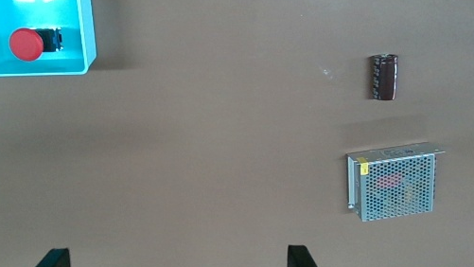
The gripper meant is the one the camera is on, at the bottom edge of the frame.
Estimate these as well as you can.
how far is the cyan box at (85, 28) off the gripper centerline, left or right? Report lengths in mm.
Looks like 133 mm to the left.
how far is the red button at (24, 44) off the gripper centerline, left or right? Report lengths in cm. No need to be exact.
20 cm to the left, approximately.
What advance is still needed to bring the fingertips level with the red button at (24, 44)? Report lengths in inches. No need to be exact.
10 in or so.
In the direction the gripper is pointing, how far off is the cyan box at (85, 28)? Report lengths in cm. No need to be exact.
29 cm along the approach axis.
